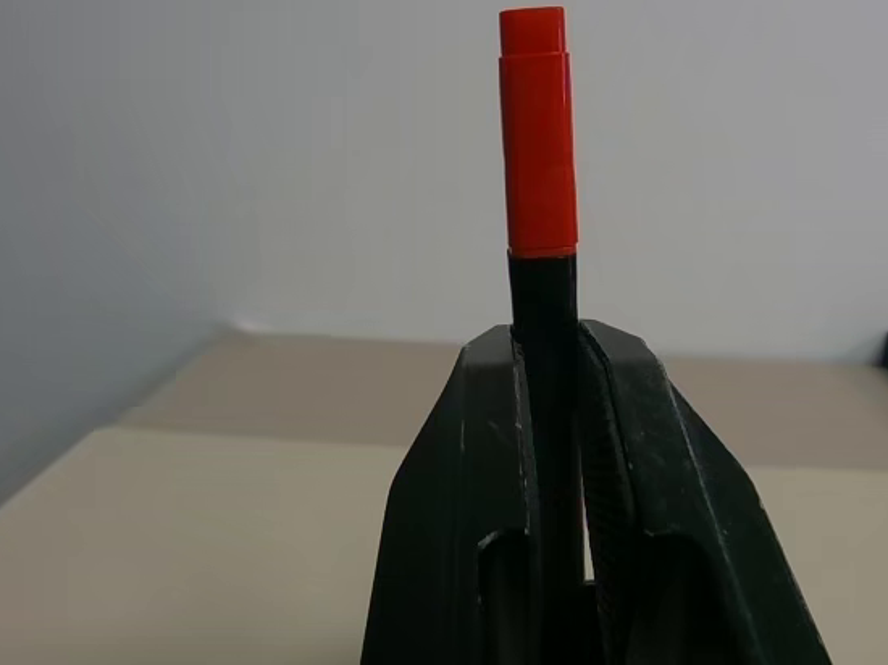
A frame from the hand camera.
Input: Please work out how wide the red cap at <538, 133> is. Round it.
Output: 1 cm
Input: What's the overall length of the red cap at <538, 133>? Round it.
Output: 4 cm
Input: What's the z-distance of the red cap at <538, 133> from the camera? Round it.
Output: 9 cm
